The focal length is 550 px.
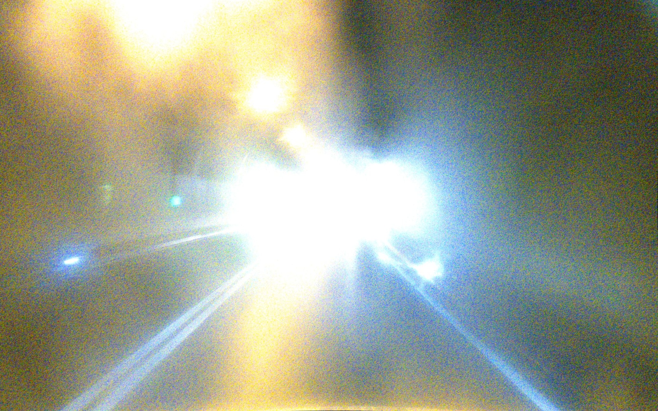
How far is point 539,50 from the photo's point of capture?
28.2 ft

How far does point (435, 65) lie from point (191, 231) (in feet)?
48.6

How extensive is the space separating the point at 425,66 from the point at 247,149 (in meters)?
22.9

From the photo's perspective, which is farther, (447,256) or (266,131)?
(266,131)

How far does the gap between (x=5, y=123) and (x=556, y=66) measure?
1094 cm

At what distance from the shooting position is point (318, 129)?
94.2 ft

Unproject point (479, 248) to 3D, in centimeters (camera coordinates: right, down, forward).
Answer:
(332, 101, 1263)

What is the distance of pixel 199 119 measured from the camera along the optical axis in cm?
2342

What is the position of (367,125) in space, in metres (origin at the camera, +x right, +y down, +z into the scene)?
(1.56, -3.52, 26.48)

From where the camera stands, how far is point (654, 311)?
18.7 feet

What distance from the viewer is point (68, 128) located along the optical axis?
14497 mm

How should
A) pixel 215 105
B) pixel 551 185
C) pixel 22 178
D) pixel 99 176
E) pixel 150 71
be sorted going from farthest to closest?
1. pixel 215 105
2. pixel 99 176
3. pixel 150 71
4. pixel 22 178
5. pixel 551 185

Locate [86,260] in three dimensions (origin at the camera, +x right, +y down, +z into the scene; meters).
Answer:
(-5.74, 1.30, 12.84)

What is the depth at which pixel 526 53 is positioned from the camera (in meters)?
9.13

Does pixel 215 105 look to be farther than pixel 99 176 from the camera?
Yes

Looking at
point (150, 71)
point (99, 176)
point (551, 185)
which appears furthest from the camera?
point (99, 176)

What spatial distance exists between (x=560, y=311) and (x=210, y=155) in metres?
24.4

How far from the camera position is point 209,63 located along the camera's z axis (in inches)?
584

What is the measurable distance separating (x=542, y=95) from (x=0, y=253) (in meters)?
11.0

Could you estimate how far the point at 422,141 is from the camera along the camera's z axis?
66.6 ft

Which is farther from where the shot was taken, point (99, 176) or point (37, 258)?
point (99, 176)

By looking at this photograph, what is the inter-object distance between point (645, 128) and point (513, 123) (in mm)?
4373

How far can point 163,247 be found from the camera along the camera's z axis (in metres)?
17.9
